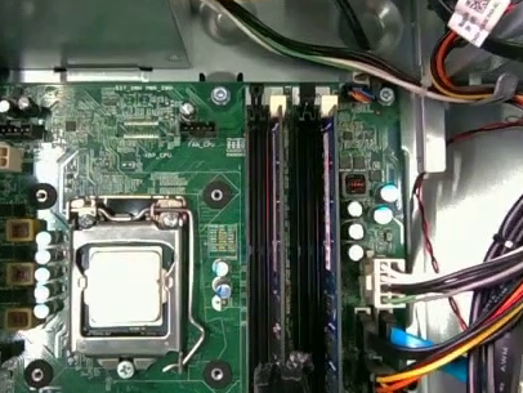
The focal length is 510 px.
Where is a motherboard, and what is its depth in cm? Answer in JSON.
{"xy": [77, 263], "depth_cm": 21.0}
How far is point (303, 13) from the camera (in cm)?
23.8
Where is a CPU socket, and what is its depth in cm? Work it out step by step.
Location: (132, 244)
Edges: (130, 197), (130, 360)
Size in the image = 360 - 197 = 163 px
Real size ~ 6.7 cm
Distance from the camera = focal length * real size / size in the image = 510 * 6.7 / 163 = 21.0 cm
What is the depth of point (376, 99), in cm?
22.3
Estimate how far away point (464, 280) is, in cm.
17.2
